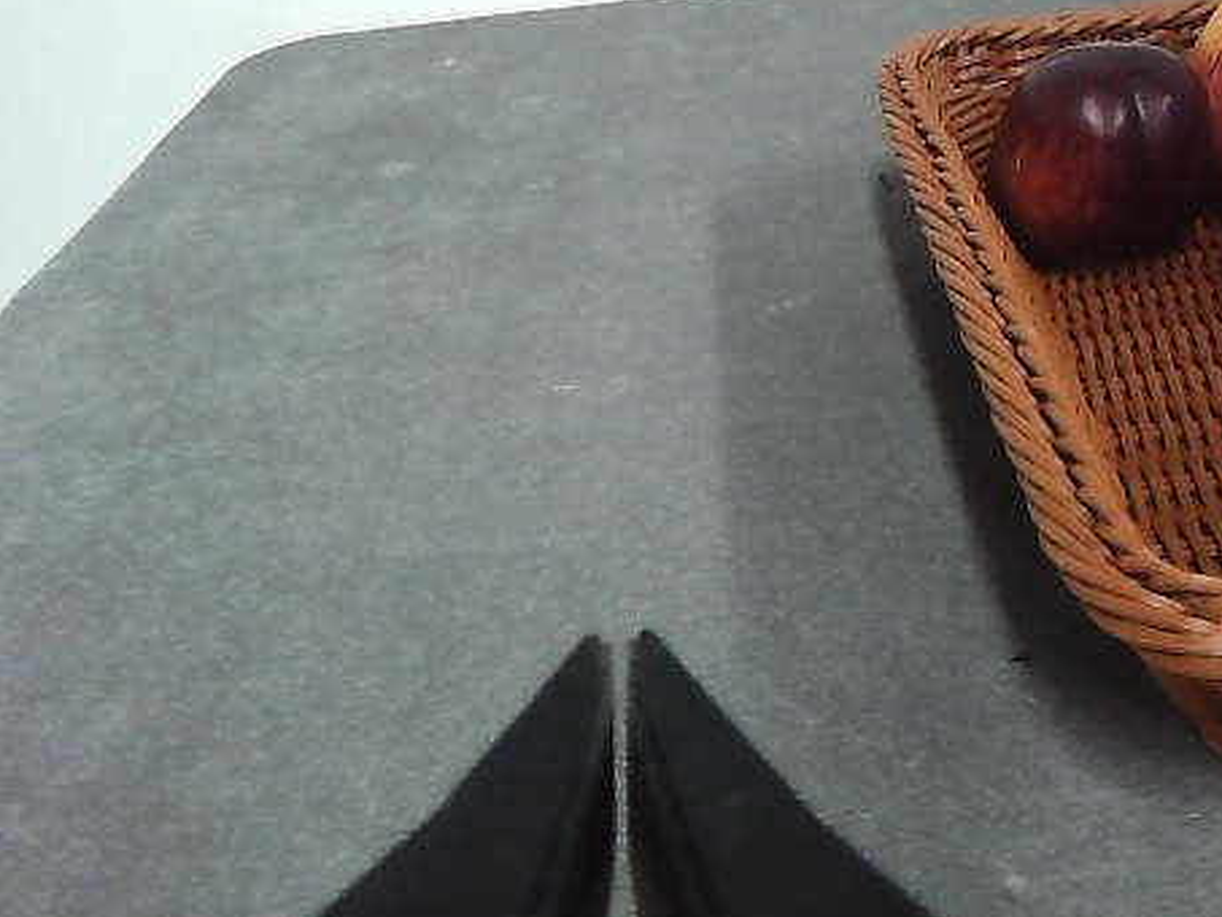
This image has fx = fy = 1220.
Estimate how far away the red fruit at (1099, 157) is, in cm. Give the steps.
Physical size ≈ 6.1 cm
Edge pixels: (1099, 44), (1099, 257)
Size in pixels = 257 − 44 = 213 px
Depth = focal length × physical size / size in pixels = 1220 × 6.1 / 213 = 34.9 cm
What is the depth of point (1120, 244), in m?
0.36
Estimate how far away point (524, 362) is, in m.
0.39
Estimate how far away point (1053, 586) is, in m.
0.28
